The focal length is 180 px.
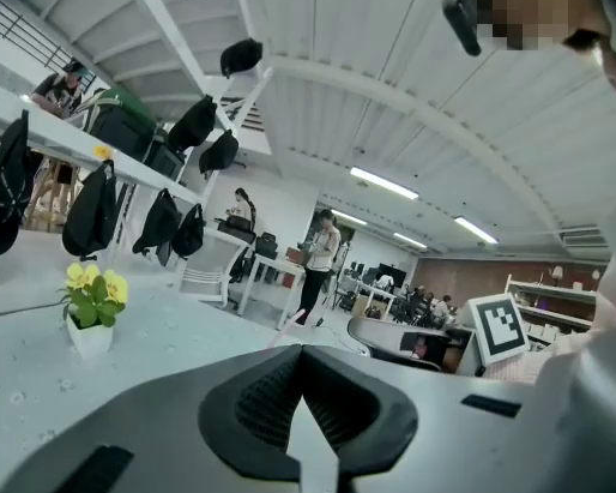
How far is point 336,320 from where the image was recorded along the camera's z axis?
3167 mm

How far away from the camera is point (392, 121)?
80.22 inches

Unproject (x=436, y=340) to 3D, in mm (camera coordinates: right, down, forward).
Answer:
(129, 90, 146)

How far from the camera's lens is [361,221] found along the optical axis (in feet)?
15.593

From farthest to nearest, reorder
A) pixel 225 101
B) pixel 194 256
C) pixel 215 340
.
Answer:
pixel 225 101 → pixel 194 256 → pixel 215 340

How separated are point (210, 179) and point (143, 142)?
0.380 metres

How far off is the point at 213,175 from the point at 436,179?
342.7cm

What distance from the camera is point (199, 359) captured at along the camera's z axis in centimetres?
29.6

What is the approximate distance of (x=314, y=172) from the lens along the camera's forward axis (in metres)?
4.157

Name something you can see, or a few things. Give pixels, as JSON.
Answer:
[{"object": "straw", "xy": [285, 329]}, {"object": "flowers", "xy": [92, 299]}]

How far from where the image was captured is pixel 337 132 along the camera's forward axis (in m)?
2.683

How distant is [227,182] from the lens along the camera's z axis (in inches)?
177.65

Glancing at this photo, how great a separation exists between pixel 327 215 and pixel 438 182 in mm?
2246

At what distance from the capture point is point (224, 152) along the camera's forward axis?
2.550 feet

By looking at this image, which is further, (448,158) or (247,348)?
(448,158)

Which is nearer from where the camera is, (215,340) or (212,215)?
(215,340)

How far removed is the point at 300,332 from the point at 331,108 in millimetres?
3052

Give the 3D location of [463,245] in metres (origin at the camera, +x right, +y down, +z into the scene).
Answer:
(4.384, -0.097, 4.291)
